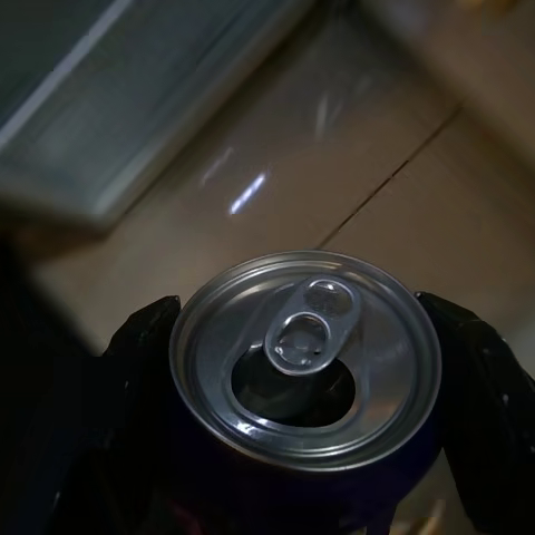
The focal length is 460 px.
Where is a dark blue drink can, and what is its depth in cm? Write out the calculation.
Location: (291, 445)
Edges: (176, 390), (437, 394)
Size in the image = √((437 − 176)² + (394 − 390)²) = 261 px
Actual size ≈ 4.3 cm
Distance = focal length × actual size / size in the image = 460 × 4.3 / 261 = 7.6 cm
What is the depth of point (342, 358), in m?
0.08
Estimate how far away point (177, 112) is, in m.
0.64
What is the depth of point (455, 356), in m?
0.08
